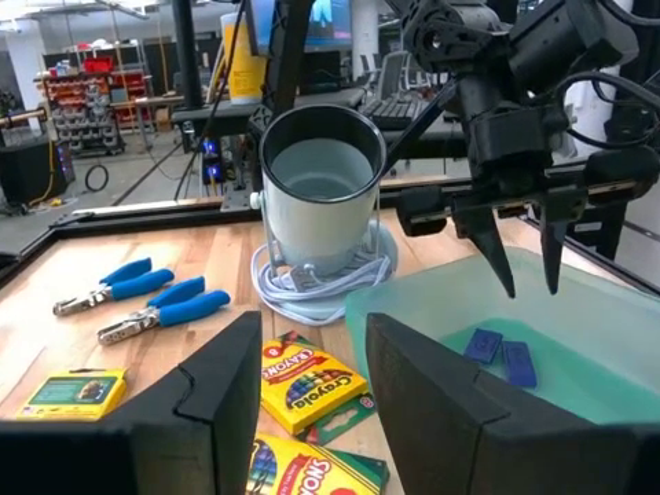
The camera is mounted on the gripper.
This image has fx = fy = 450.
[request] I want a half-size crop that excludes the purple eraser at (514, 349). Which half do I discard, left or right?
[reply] right
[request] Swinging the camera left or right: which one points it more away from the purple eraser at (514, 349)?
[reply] left
